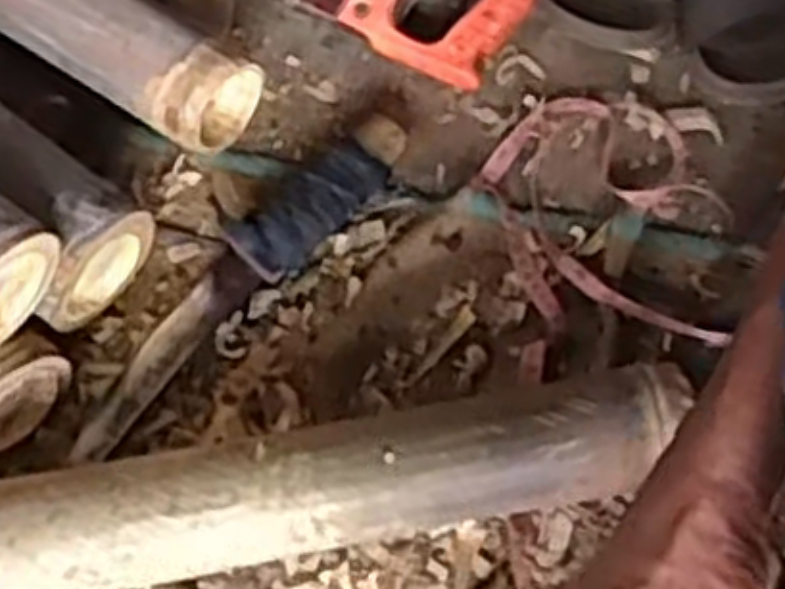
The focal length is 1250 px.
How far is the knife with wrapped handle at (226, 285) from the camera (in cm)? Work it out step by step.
Endpoints: (68, 454), (406, 131)
Actual size ≈ 28.2 cm
Size in pixels = √((406 − 68)² + (454 − 131)²) = 468 px
Depth = focal length × actual size / size in pixels = 1250 × 28.2 / 468 = 75.3 cm
